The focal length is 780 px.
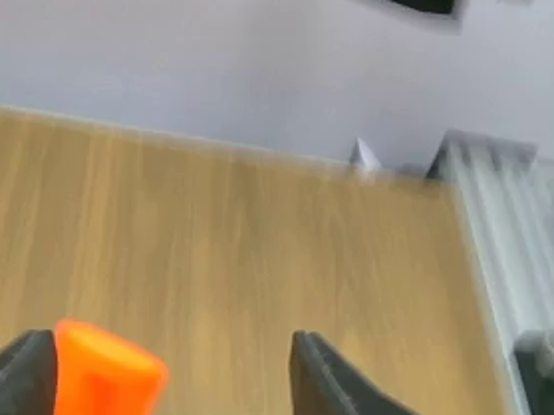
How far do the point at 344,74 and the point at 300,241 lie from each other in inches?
6.37

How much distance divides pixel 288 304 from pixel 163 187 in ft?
0.444

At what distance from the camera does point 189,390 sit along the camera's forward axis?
1.622 feet

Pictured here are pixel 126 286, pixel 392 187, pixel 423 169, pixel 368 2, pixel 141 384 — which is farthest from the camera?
pixel 423 169

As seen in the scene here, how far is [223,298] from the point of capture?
1.805ft

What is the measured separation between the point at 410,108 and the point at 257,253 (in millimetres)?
218

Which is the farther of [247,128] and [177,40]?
[247,128]

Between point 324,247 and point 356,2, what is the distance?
196 mm

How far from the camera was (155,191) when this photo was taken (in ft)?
1.965

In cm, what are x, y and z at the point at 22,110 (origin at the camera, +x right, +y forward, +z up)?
(-22.5, 67.5, 8.6)

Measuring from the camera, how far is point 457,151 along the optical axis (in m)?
0.738

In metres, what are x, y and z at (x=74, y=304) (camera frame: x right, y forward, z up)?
(-0.136, 0.511, -0.065)

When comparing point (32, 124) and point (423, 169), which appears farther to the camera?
point (423, 169)

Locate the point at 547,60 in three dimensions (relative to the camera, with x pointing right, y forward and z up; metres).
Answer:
(0.227, 0.688, 0.123)

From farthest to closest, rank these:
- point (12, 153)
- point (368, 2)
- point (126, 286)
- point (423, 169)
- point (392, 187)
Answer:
point (423, 169) → point (392, 187) → point (368, 2) → point (12, 153) → point (126, 286)

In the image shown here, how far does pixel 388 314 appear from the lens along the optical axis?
58.5cm

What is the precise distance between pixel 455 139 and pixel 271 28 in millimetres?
214

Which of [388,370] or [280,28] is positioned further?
[280,28]

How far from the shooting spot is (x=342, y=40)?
657mm

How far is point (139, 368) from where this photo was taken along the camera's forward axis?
0.169 metres

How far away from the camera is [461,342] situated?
58.9 centimetres

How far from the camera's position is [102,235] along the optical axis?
0.557 m

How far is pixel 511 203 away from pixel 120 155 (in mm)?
346
